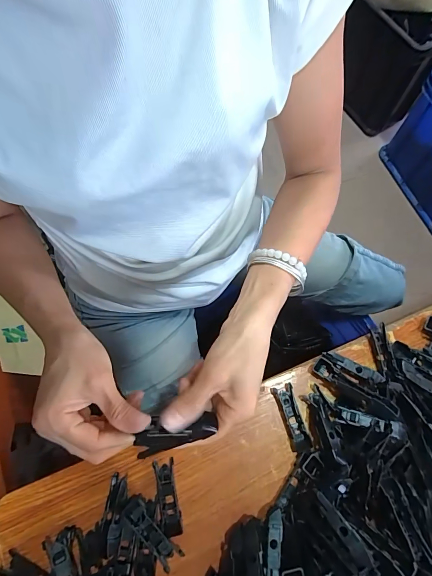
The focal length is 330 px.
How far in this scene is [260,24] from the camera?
19.5cm

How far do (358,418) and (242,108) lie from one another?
29.3cm

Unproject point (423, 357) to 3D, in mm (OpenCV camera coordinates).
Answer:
(228, 77, 346)

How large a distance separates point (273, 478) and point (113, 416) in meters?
0.187

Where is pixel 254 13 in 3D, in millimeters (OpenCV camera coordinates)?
(22, -153, 191)

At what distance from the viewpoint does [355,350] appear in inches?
14.51

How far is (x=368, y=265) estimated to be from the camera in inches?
21.83

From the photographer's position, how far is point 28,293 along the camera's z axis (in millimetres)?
295

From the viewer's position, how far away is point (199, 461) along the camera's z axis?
13.06 inches

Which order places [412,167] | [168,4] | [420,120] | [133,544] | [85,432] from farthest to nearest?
[412,167], [420,120], [133,544], [85,432], [168,4]

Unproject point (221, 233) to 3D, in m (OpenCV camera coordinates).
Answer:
(0.006, -0.060, 0.367)

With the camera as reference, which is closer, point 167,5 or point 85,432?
point 167,5

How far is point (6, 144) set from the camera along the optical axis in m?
0.196

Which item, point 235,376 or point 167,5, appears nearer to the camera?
point 167,5

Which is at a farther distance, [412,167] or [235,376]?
[412,167]

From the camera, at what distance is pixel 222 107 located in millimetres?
209

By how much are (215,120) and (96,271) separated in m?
0.241

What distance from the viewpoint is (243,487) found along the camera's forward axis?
32.2 centimetres

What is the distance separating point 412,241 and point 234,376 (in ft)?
3.568

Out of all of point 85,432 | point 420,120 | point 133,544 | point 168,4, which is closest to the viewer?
point 168,4

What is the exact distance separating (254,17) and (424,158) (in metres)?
1.018

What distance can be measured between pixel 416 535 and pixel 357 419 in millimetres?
103

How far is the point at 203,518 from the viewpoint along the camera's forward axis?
313 millimetres
